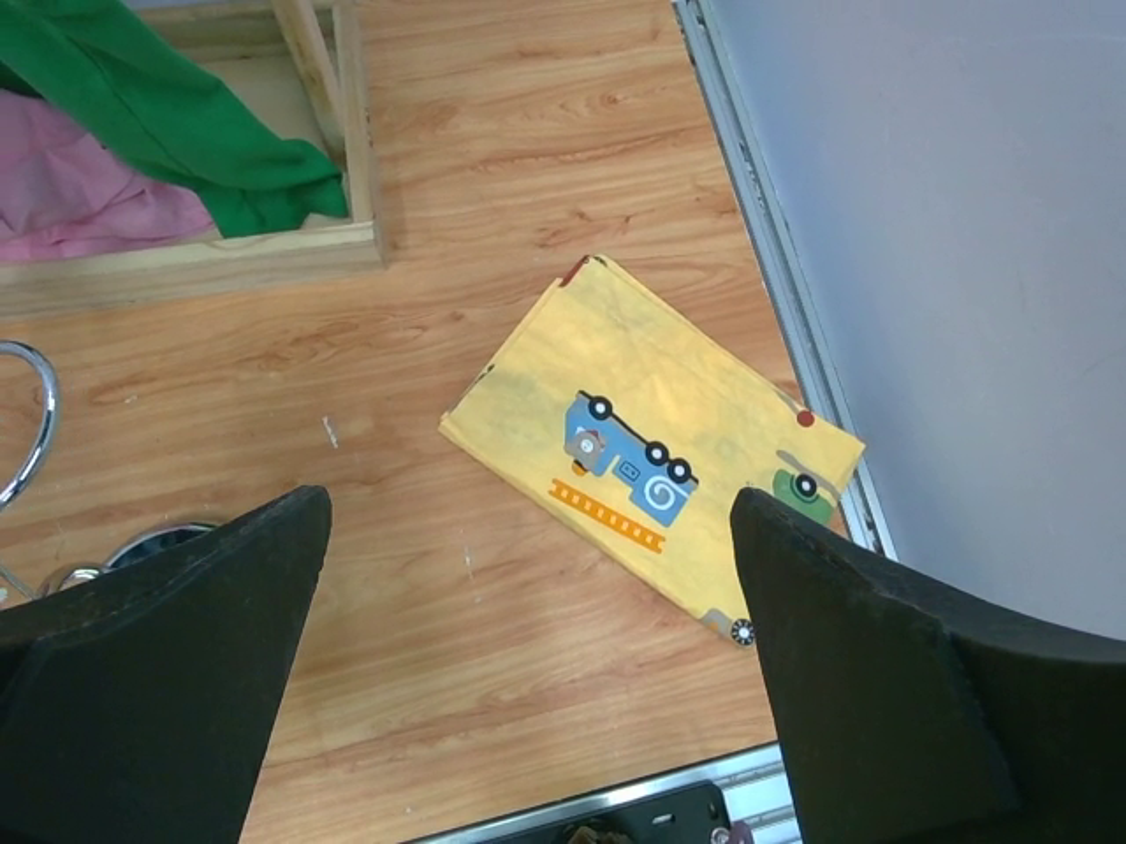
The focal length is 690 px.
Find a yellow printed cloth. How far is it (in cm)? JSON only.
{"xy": [611, 412], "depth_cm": 53.1}
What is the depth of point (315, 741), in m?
0.472
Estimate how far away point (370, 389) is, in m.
0.539
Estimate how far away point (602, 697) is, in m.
0.491
